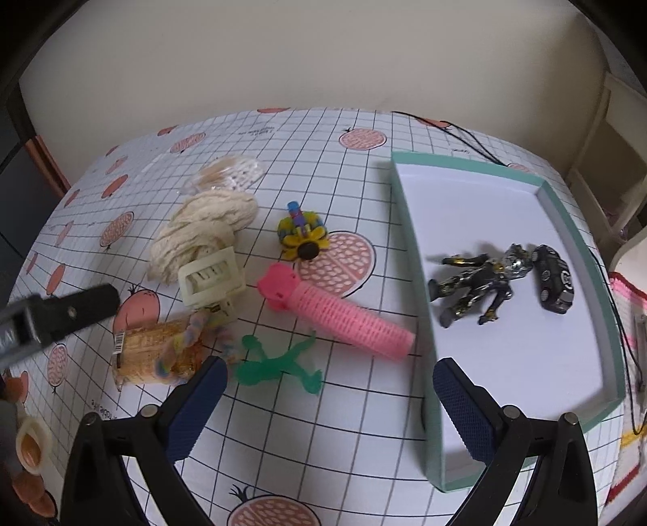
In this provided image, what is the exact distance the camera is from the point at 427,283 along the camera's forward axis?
15.0 cm

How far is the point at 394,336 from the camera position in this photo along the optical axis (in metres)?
0.143

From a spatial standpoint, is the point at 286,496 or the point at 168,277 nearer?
the point at 286,496

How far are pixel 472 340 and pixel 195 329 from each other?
18.9 centimetres

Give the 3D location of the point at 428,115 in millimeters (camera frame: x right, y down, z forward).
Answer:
(192, -324, 365)

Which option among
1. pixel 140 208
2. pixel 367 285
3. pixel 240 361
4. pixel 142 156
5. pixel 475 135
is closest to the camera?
pixel 240 361

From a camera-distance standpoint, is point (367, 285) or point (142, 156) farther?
point (142, 156)

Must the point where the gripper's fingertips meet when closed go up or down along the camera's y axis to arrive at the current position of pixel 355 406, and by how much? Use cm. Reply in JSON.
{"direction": "down", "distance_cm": 4.1}

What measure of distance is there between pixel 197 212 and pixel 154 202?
0.571ft

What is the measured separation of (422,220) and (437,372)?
0.158 m

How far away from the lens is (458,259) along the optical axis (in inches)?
6.73

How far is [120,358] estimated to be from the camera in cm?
13.7

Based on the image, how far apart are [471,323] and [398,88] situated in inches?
16.76

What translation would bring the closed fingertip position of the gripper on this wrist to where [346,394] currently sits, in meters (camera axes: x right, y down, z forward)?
(0.011, 0.034, 0.021)

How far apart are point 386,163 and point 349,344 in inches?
8.56

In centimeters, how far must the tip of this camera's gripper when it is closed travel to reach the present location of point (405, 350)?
4.6

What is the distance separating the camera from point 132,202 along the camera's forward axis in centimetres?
27.9

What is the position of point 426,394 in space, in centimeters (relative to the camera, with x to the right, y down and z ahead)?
(6.3, 7.0, 14.1)

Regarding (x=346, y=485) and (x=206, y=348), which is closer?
(x=346, y=485)

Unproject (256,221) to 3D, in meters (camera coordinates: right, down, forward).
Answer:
(-0.069, -0.061, 0.229)

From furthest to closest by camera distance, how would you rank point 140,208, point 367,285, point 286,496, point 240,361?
point 140,208
point 367,285
point 240,361
point 286,496

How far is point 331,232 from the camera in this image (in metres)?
0.215

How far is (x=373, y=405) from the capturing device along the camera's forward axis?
0.476 ft

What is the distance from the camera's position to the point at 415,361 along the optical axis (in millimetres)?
157

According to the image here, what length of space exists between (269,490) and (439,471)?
0.106 meters

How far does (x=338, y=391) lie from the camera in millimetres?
151

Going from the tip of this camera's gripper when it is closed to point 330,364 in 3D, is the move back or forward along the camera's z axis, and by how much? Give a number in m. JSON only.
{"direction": "forward", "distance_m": 0.032}
